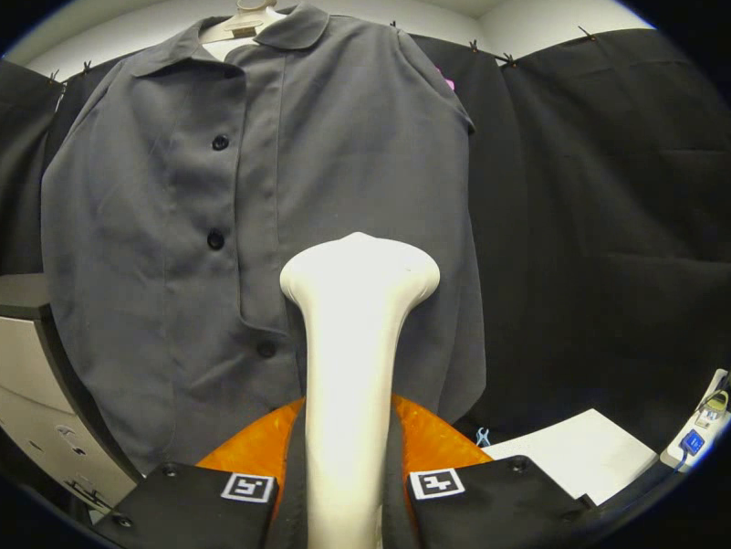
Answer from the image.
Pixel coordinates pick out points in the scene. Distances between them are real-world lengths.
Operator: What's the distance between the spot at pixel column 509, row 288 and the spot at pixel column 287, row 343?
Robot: Roughly 89.4 centimeters
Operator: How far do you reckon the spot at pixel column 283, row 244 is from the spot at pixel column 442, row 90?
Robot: Roughly 21.8 centimeters
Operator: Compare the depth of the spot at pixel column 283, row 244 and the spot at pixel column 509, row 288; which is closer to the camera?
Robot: The spot at pixel column 283, row 244
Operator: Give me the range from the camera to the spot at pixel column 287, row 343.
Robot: Roughly 23.0 centimeters
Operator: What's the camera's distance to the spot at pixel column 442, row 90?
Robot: Roughly 22.2 centimeters
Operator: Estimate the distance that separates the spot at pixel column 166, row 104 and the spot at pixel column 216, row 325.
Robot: Roughly 25.6 centimeters
